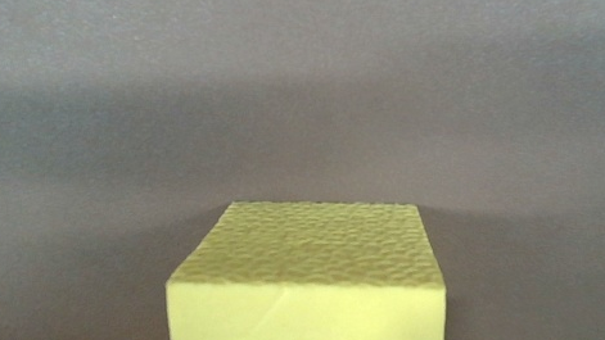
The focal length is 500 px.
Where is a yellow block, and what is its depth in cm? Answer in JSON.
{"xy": [303, 293], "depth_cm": 10.2}
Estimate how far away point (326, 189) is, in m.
0.160
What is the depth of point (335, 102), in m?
0.153
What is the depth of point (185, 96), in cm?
15.3
